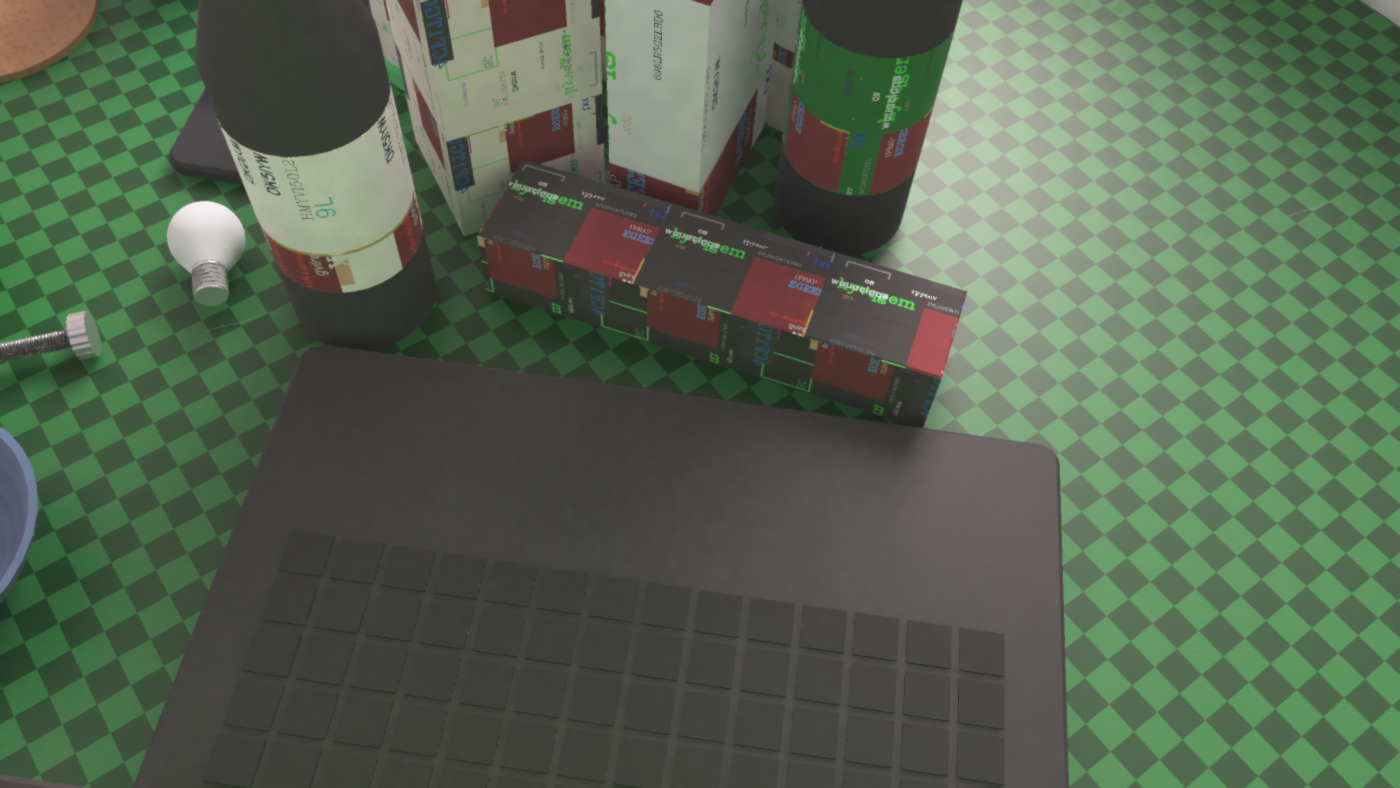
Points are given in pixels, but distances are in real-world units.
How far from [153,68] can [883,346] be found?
1.263ft

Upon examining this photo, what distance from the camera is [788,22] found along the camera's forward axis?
531mm

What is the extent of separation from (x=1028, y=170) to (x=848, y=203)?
11.6 cm

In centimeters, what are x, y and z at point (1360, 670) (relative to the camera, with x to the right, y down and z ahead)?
(24.5, 10.2, 44.7)

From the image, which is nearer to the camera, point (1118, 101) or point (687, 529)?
point (687, 529)

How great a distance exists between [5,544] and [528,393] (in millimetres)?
199

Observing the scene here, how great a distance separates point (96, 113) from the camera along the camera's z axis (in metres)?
0.571

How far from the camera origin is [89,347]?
0.485 m

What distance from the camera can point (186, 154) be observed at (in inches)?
21.60

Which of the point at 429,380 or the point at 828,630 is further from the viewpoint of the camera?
the point at 429,380

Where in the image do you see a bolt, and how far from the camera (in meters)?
(72, 337), 0.482 meters

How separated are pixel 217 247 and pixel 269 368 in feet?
0.182

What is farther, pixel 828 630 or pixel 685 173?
pixel 685 173

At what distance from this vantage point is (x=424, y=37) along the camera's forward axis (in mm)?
449

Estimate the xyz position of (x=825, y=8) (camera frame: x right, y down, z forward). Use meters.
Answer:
(0.046, -0.141, 0.442)

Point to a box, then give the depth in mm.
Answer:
[721, 291], 481 mm

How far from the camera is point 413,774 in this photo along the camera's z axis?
399mm

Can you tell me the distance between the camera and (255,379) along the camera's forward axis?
49.5cm

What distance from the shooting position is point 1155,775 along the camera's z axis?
42.3cm
